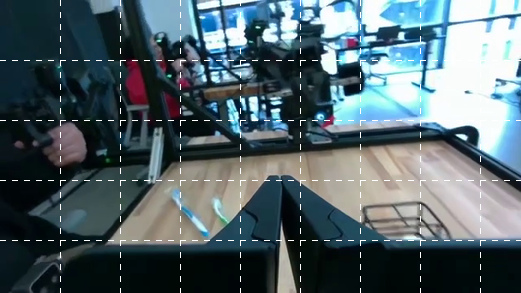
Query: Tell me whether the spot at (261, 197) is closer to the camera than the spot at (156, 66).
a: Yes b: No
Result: a: Yes
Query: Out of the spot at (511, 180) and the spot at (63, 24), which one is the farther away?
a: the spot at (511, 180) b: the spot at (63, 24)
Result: b: the spot at (63, 24)
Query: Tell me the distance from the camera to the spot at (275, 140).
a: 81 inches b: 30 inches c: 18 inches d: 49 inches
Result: b: 30 inches
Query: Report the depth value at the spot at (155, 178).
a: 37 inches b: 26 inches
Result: b: 26 inches
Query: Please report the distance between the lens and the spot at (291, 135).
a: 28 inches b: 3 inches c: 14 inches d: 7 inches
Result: a: 28 inches
